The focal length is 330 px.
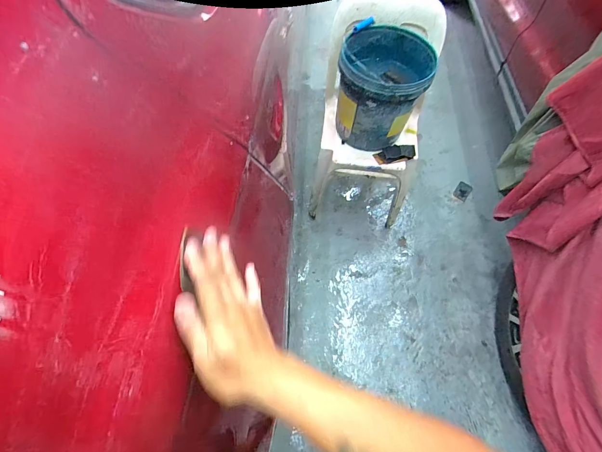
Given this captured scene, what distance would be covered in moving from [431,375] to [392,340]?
0.612 ft

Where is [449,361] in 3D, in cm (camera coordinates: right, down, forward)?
(58.5, 53.4, 128.8)

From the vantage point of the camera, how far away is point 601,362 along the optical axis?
33.19 inches

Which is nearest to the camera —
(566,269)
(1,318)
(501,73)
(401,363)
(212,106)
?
(1,318)

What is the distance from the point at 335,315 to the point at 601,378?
2.712ft

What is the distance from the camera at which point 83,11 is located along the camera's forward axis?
31.0 centimetres

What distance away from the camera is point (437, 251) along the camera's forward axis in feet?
5.098

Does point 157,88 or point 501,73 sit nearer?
point 157,88

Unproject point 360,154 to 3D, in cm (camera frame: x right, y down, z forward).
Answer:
(23.6, -28.2, 129.2)

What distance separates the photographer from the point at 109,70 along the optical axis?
1.079 feet

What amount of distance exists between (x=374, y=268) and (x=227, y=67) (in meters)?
1.160

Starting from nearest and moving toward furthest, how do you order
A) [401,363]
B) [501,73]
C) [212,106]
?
[212,106] → [401,363] → [501,73]

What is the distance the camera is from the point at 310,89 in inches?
79.56

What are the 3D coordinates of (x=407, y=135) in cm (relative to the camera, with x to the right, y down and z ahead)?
(44.0, -37.4, 135.1)

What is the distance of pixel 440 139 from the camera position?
200.5 centimetres

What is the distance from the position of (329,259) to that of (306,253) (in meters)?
0.108

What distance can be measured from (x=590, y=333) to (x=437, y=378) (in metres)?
0.545

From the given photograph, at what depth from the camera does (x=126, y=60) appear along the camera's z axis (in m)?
0.349

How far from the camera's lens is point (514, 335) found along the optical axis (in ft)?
4.048

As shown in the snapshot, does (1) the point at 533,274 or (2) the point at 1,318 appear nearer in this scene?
(2) the point at 1,318

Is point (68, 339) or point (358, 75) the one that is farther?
point (358, 75)

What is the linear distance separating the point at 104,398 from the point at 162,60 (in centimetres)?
36.5

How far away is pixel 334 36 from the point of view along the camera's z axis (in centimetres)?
130.5
